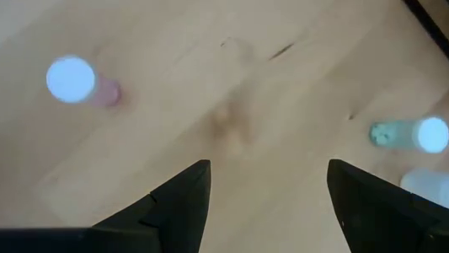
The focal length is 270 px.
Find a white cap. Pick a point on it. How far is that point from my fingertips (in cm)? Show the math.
Where the fingertips would meet: pixel (267, 173), depth ≈ 11.0 cm
White cap: pixel (72, 78), depth ≈ 15.9 cm
Forward = object depth − fingertip depth = 15.9 − 11.0 = 4.9 cm
Right of the fingertips ≈ -11.0 cm
Down from the fingertips ≈ -4.7 cm
Distance = √(forward² + right² + down²) = √(4.9² + (-11.0)² + (-4.7)²) = 12.9 cm
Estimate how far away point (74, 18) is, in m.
0.218
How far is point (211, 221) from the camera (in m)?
0.236
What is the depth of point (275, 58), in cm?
24.5
